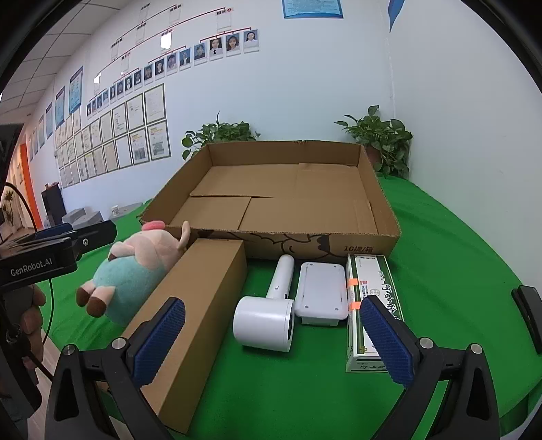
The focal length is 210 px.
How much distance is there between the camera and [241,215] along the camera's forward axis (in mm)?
502

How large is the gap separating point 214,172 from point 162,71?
1.574 m

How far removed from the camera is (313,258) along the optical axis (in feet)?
1.208

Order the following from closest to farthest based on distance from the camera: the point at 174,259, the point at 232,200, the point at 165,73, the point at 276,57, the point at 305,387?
the point at 305,387, the point at 174,259, the point at 232,200, the point at 276,57, the point at 165,73

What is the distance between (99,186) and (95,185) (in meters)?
0.121

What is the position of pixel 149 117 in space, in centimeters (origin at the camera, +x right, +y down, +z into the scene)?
(-111.9, -97.9, 155.7)

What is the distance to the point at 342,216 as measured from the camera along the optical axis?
1.520 feet

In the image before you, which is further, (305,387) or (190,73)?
(190,73)

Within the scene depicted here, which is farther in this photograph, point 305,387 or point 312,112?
point 312,112

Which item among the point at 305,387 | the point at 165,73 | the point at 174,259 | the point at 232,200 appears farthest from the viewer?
the point at 165,73

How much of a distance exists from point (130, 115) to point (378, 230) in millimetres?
2289

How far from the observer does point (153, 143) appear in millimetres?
1654

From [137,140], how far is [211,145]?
1.598 metres

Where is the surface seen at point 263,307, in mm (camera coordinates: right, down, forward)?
(-9, 101, 230)

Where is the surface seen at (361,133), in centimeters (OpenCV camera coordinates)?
(51.8, -51.0, 106.8)

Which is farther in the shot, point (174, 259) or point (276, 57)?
point (276, 57)

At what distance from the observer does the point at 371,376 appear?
0.606 feet

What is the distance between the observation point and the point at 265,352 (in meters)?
0.238

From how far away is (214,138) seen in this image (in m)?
1.351

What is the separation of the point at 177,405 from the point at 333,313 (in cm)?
22.3

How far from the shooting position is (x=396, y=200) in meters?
0.714

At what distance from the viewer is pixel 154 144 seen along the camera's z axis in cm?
165.6

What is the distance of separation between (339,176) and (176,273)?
505 millimetres
